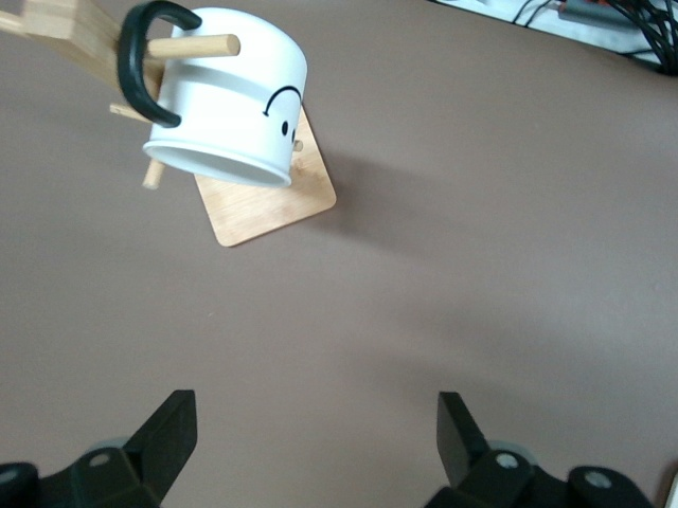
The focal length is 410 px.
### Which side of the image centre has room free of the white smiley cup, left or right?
Right

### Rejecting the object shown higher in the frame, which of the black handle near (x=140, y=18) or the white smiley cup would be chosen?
The white smiley cup

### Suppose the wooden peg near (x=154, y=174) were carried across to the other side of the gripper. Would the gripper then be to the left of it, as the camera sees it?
Yes

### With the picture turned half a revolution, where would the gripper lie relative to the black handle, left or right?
Left

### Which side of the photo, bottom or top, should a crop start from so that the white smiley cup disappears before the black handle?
Bottom

